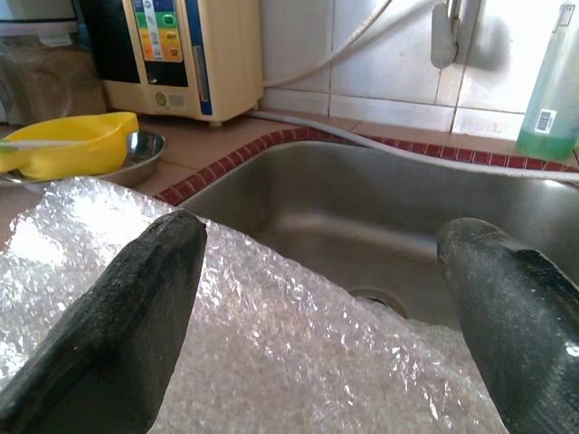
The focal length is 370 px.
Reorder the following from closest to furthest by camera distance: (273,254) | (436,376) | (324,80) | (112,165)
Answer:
(436,376), (273,254), (112,165), (324,80)

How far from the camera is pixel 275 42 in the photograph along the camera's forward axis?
1.925 ft

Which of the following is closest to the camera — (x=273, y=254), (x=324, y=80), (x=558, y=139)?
(x=273, y=254)

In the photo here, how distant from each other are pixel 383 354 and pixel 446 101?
464mm

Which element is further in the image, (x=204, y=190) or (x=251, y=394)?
(x=204, y=190)

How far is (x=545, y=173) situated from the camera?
1.332 feet

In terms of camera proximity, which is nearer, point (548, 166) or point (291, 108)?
point (548, 166)

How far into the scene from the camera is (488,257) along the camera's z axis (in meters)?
0.08

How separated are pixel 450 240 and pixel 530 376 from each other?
37 millimetres

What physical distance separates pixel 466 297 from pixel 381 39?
0.52m

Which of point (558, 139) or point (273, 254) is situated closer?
point (273, 254)

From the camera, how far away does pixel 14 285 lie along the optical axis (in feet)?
0.71

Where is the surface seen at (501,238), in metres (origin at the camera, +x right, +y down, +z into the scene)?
(0.049, 0.006, 0.082)

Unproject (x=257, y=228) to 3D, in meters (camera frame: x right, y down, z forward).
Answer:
(-0.043, 0.025, 0.524)

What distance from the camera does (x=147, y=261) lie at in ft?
0.23

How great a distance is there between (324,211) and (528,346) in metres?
0.50

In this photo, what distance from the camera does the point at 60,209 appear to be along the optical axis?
0.27m

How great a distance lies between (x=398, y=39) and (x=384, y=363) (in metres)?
0.48

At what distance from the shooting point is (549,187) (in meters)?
0.41

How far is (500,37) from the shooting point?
457 mm

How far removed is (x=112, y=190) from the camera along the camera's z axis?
0.27m

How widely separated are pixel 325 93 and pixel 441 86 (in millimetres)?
176

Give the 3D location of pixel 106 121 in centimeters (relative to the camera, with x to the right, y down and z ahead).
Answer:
(-20.4, -10.1, 40.8)
